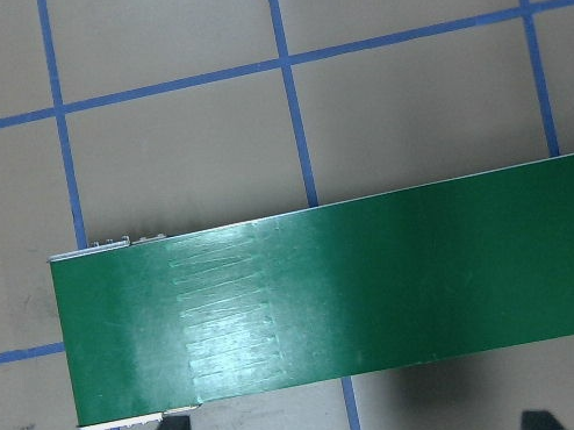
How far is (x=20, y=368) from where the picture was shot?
0.565 metres

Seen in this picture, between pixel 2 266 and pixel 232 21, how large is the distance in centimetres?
34.8

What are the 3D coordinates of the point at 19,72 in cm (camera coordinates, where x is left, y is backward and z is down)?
(28.0, -58.0, -14.9)

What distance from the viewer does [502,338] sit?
444 millimetres

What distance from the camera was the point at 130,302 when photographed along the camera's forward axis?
482 mm

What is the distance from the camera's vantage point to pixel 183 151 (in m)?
0.556

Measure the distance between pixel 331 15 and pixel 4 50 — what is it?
0.346 meters

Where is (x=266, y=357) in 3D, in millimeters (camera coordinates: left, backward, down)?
(18, -465, 124)

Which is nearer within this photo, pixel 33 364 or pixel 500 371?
pixel 500 371

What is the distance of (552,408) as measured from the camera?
1.654ft

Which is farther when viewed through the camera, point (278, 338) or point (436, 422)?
point (436, 422)

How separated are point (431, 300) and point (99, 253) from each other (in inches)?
11.59

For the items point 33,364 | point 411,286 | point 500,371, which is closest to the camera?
point 411,286

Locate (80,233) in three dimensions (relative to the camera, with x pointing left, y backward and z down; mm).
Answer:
(212, -565, 19)

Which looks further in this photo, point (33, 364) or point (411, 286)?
point (33, 364)

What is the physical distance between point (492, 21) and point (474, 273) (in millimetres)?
258

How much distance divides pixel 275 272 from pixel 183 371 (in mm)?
119

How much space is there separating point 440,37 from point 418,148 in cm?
11.2

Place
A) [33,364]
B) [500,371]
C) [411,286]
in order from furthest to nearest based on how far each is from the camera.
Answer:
[33,364]
[500,371]
[411,286]

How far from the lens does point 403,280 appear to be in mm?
456

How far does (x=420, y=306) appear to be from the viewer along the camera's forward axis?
0.453 metres

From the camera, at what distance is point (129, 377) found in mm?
479

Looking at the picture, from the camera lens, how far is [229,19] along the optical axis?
21.93 inches
